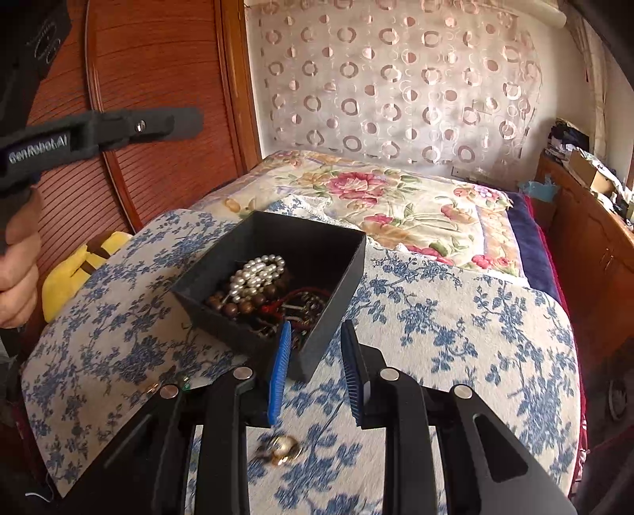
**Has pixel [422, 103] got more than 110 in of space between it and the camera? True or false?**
False.

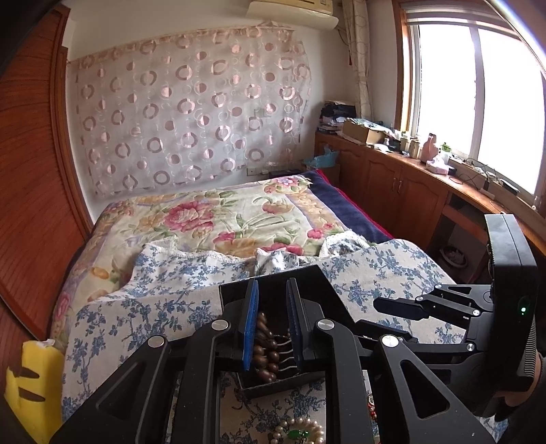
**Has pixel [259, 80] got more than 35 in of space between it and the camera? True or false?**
True.

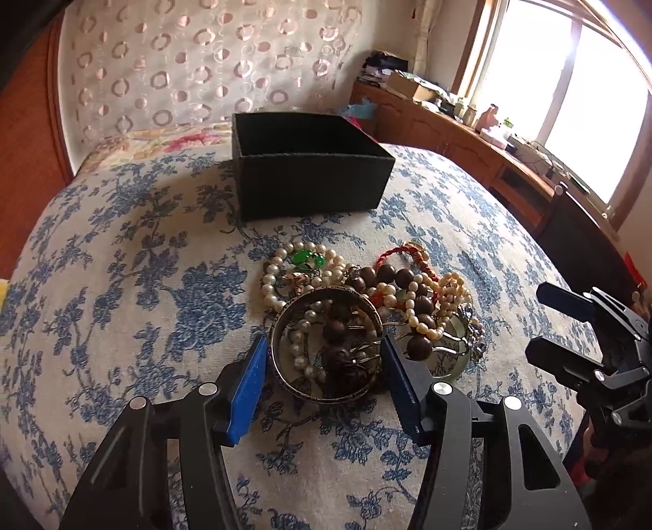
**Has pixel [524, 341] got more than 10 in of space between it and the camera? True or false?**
False.

